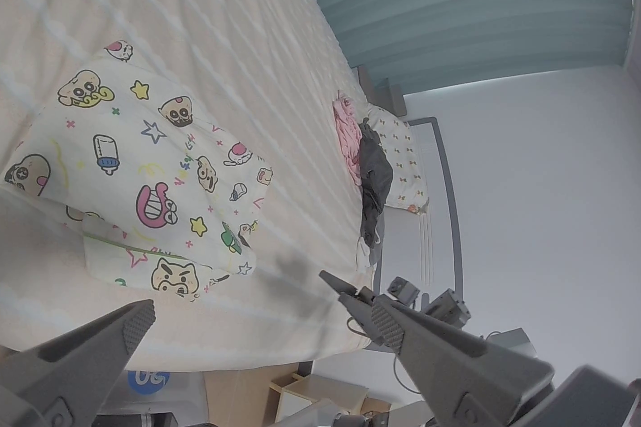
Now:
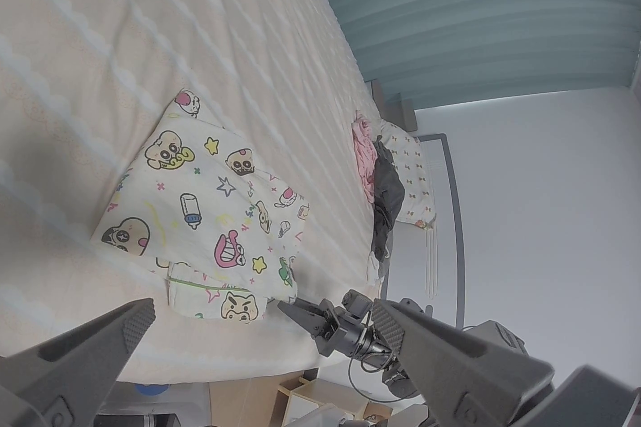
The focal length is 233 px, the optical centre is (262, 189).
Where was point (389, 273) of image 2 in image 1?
[382, 260]
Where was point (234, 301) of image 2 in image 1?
[168, 270]
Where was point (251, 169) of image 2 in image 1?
[190, 119]
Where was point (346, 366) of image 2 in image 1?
[342, 360]
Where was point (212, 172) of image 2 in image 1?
[135, 114]
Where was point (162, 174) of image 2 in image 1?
[73, 112]
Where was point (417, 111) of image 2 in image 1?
[406, 96]
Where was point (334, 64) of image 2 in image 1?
[311, 41]
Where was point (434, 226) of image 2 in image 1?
[427, 211]
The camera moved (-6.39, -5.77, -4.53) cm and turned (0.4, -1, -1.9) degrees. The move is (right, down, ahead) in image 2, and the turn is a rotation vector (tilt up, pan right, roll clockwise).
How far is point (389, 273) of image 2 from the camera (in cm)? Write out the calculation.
Match in image 1: (382, 260)
Lens distortion: too large to triangulate
Estimated depth ≈ 120.4 cm
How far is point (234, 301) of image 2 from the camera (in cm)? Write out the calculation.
Match in image 1: (168, 270)
Lens distortion: too large to triangulate
Estimated depth ≈ 27.6 cm
